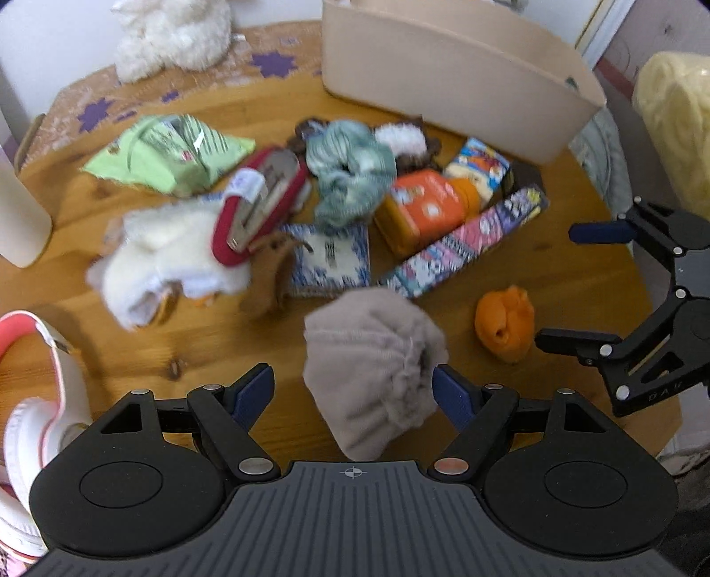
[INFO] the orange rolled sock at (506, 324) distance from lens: 0.225 metres
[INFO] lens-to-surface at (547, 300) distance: 0.264 metres
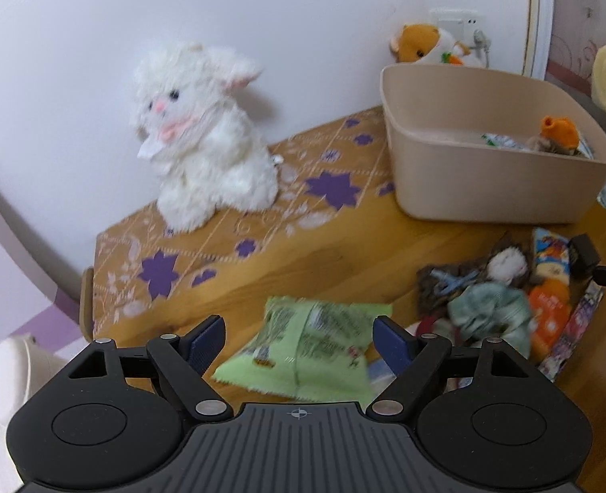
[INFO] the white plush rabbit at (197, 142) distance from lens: 0.303 metres
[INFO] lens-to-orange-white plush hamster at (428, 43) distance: 0.365 metres
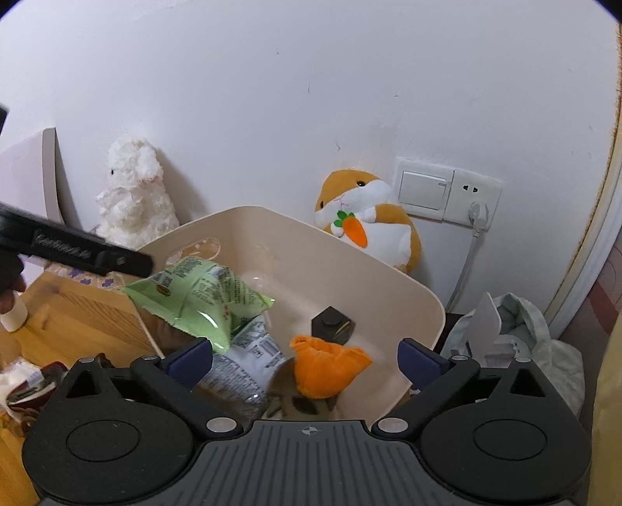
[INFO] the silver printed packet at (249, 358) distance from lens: 0.239 metres
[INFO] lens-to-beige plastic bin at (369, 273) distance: 0.294 metres
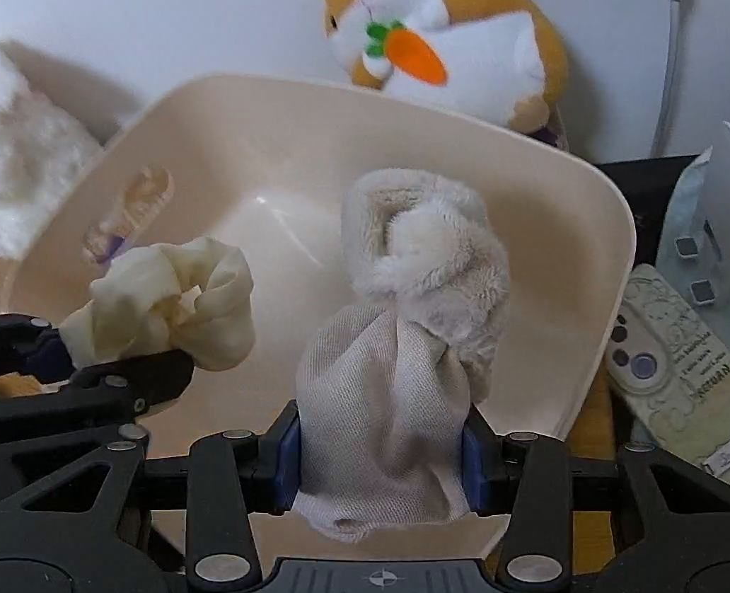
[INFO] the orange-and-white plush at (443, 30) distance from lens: 0.274 metres
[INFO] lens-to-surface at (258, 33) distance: 0.397 metres
